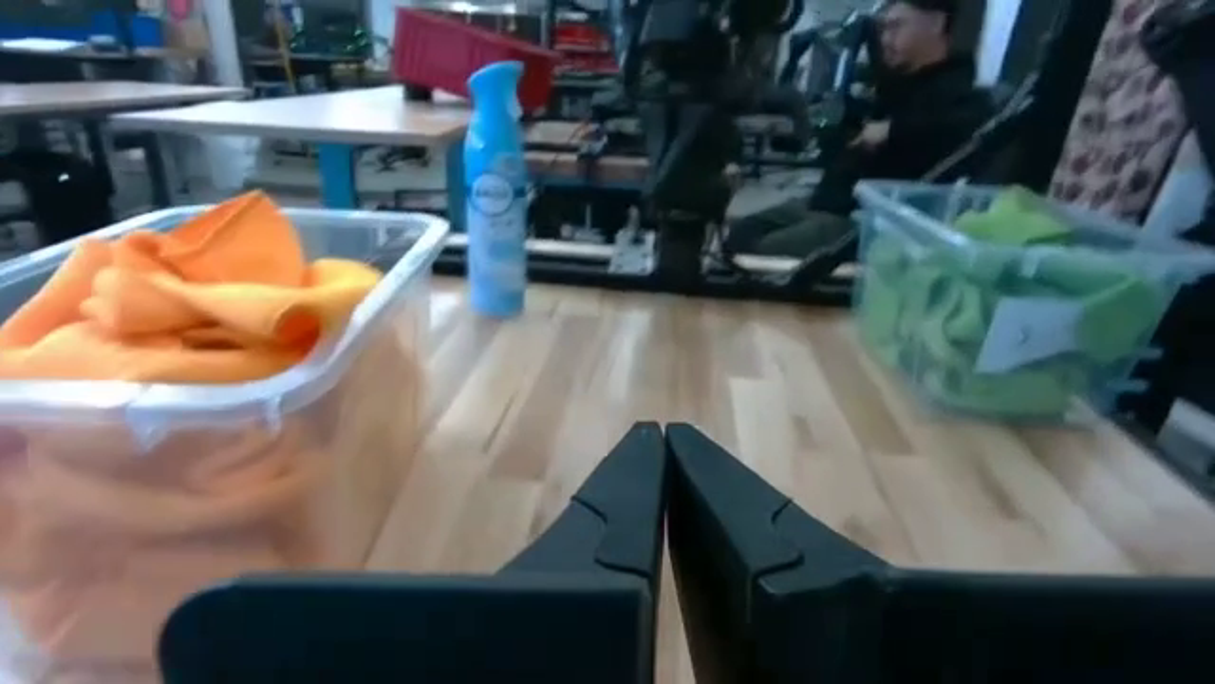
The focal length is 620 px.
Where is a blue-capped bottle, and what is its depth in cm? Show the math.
Pixel: (496, 171)
Endpoints: (492, 65), (500, 316)
Size in pixels = sqrt((500 - 492)^2 + (316 - 65)^2) = 251 px
Actual size ≈ 24.0 cm
Depth = focal length * actual size / size in pixels = 620 * 24.0 / 251 = 59.3 cm
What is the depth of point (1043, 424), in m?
0.50
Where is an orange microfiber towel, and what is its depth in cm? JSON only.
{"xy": [196, 304], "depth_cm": 24.0}
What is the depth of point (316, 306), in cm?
23.5
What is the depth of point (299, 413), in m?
0.22
